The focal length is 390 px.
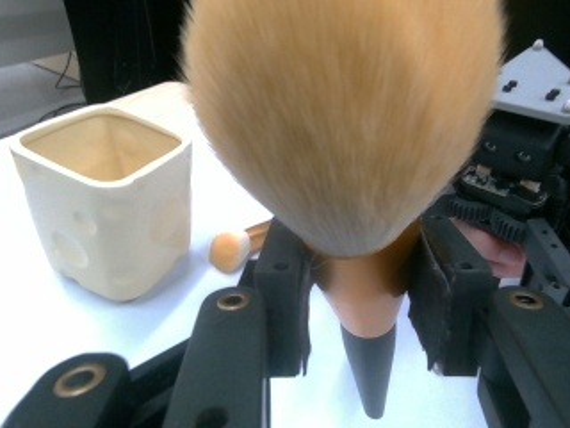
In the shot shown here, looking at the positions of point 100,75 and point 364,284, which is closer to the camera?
point 364,284

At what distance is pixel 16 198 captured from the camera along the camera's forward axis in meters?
0.354

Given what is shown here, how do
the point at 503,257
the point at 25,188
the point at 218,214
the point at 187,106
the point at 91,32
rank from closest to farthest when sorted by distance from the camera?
1. the point at 503,257
2. the point at 25,188
3. the point at 218,214
4. the point at 187,106
5. the point at 91,32

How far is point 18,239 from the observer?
0.320 m

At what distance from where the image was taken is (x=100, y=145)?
296 millimetres

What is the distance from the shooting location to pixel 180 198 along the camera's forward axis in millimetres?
278

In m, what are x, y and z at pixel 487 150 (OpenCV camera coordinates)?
(0.114, -0.036, 0.208)

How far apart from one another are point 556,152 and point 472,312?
0.167 metres

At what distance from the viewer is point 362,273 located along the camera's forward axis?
88 mm

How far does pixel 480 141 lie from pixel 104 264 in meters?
0.243

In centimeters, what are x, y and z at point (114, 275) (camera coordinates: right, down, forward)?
(-11.1, 4.0, 26.3)

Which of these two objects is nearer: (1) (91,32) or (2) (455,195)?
(2) (455,195)

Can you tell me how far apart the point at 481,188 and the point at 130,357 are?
0.244 meters

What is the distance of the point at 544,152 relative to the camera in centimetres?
18.4

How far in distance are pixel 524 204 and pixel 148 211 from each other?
0.722 feet

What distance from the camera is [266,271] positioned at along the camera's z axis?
0.077 m

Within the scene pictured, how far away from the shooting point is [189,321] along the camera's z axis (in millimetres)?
287
